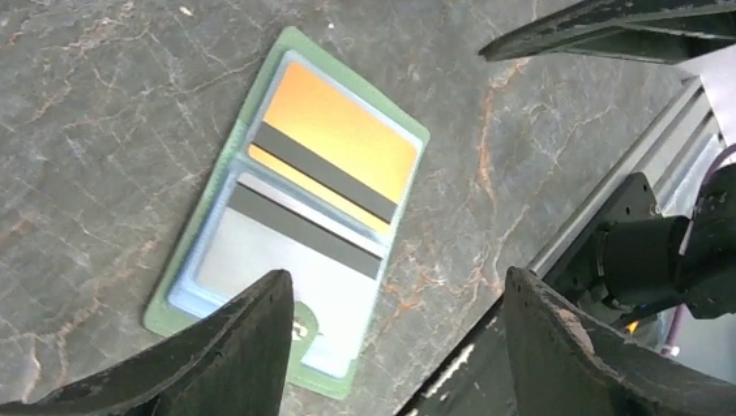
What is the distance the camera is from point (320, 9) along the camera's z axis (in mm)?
308

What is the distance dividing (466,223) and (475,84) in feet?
0.318

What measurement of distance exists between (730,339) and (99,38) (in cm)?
59.9

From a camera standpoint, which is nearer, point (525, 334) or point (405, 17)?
point (525, 334)

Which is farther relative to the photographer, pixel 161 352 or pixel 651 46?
pixel 651 46

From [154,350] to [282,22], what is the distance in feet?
0.755

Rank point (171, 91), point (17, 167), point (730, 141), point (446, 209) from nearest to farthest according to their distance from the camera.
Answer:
point (17, 167) → point (171, 91) → point (446, 209) → point (730, 141)

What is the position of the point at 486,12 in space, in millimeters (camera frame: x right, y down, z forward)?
(84, -138, 393)

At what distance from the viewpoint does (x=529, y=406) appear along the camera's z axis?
0.118 meters

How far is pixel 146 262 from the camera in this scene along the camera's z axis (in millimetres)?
237

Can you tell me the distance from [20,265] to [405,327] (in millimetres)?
182

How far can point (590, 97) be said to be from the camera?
1.508 feet

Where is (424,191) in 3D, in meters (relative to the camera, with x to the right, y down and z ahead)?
(0.034, -0.010, 0.333)

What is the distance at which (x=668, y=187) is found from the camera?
1.700ft

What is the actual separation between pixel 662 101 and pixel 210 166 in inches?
18.34

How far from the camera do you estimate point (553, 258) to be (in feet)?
1.298

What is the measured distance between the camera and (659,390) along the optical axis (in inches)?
2.74

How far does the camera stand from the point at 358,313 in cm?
27.9

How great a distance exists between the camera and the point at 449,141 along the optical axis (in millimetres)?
352

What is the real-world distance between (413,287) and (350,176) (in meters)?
0.075

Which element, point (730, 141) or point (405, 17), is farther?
point (730, 141)

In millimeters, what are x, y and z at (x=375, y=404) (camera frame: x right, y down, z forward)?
(4, 102, 290)

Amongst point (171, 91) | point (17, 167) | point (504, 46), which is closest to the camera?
point (504, 46)
